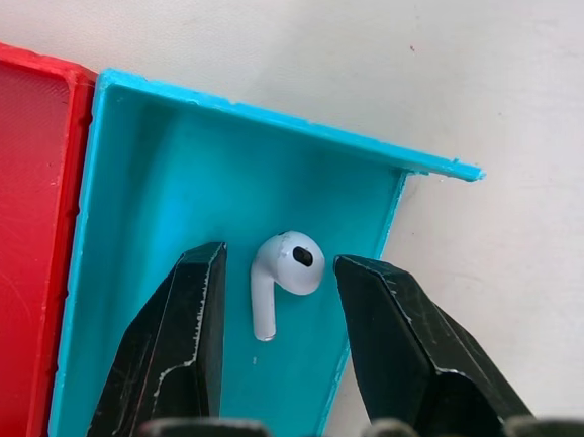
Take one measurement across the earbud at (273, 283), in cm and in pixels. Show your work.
Physical size ≈ 2.4 cm
Edge pixels: (251, 309), (312, 240)
Size in the image = sqrt((312 - 251)^2 + (309 - 240)^2) = 92 px
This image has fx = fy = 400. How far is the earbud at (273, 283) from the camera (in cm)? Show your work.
Distance = focal length * physical size / size in the image = 400 * 2.4 / 92 = 10.4 cm
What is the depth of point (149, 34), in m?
0.095
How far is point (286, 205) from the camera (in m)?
0.107
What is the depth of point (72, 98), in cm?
7.1
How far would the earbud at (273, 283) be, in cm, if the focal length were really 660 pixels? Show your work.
Distance = focal length * physical size / size in the image = 660 * 2.4 / 92 = 17.2 cm
